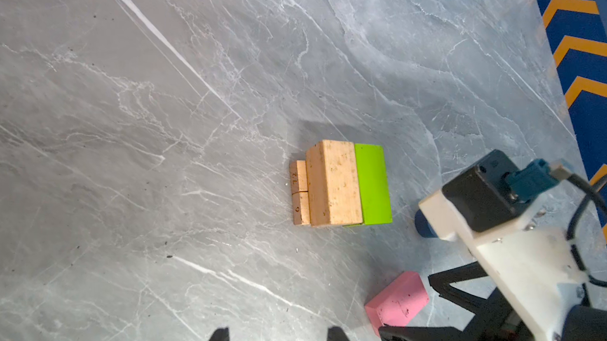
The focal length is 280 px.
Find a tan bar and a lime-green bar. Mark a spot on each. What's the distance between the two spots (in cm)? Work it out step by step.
Tan bar: pixel (334, 188), depth: about 20.5 cm
Lime-green bar: pixel (372, 185), depth: about 22.0 cm
Offset in the image plane: about 3.3 cm
Depth offset = 22.0 - 20.5 = 1.5 cm
Straight-line distance = sqrt(offset in the image plane^2 + depth offset^2) = sqrt(3.3^2 + 1.5^2) = 3.6 cm
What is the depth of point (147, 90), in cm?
20.7
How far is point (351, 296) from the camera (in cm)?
24.5
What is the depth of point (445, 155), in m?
0.33
